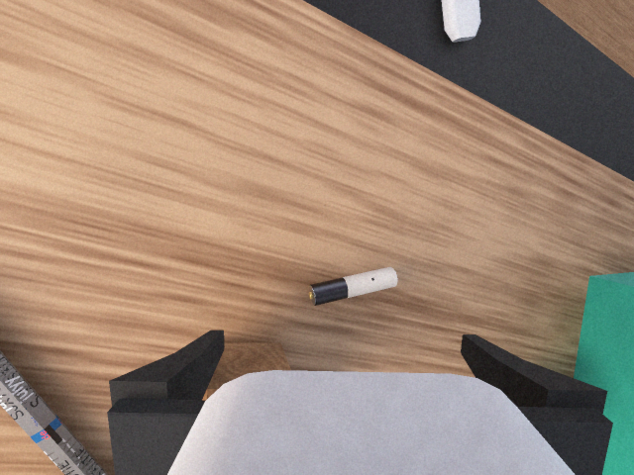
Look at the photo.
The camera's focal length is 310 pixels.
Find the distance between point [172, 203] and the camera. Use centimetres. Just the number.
13.3
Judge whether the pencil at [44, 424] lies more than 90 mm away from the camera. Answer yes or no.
Yes
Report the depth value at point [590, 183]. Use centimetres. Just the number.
20.1
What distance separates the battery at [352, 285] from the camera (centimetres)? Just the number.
15.2
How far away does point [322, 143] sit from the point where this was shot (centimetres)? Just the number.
14.7
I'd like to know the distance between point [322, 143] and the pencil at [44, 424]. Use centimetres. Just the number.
16.3
